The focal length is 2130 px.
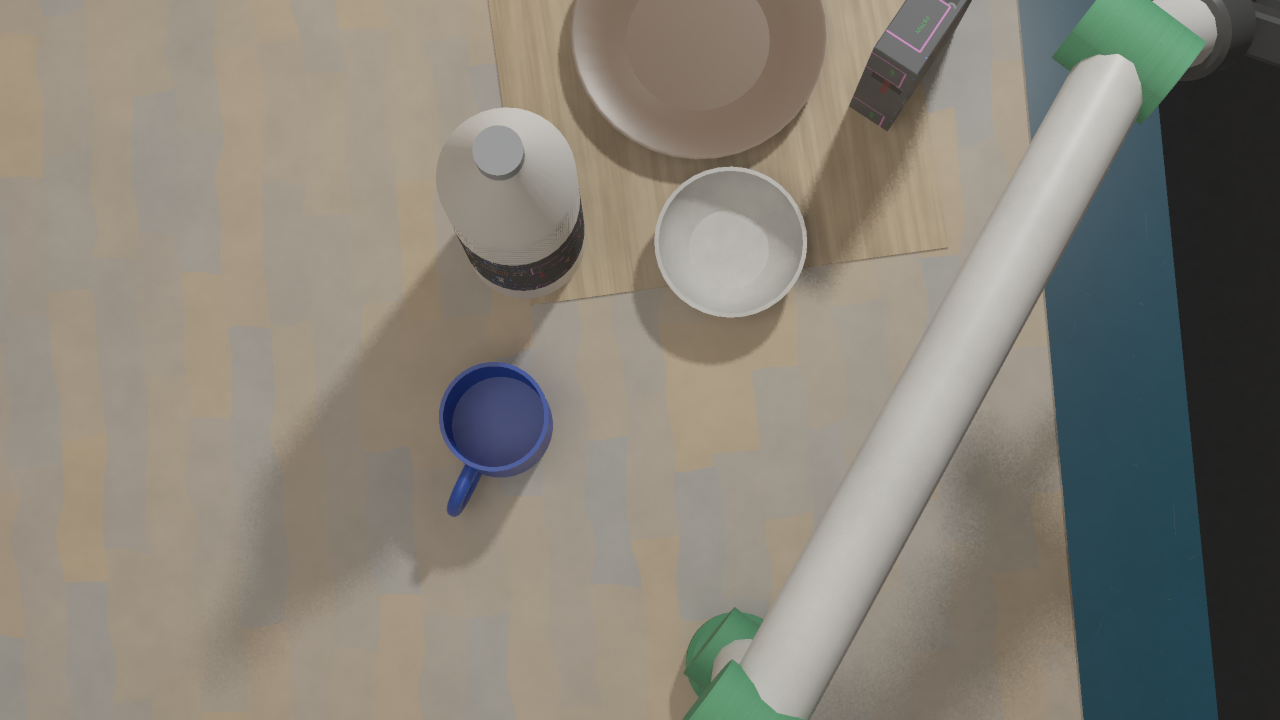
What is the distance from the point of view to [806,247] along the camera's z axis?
4.988 ft

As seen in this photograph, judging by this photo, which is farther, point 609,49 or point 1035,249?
point 609,49

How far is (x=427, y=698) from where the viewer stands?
1524 mm

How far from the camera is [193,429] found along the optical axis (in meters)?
1.54

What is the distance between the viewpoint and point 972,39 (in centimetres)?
157.8

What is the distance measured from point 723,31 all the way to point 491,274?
26.8 centimetres

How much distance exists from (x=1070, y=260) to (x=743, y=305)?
81.3cm

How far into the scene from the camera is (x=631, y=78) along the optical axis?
5.139 feet

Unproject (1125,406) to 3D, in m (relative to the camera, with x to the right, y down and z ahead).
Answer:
(0.509, 0.049, 2.233)

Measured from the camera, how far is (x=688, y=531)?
5.042 feet

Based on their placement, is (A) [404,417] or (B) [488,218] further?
(A) [404,417]

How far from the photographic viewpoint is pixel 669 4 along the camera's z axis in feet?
5.17

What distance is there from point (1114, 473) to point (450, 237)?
37.11 inches

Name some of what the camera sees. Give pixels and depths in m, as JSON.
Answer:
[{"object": "bowl", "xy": [730, 242], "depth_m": 1.555}, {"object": "mug", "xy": [493, 425], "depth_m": 1.541}]

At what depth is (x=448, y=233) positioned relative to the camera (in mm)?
1561

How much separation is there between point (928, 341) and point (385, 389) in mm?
582

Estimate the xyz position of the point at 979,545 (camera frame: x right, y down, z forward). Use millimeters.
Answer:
(245, 134, 1536)

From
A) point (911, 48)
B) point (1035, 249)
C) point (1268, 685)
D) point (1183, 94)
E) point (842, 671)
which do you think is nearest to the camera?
point (1035, 249)
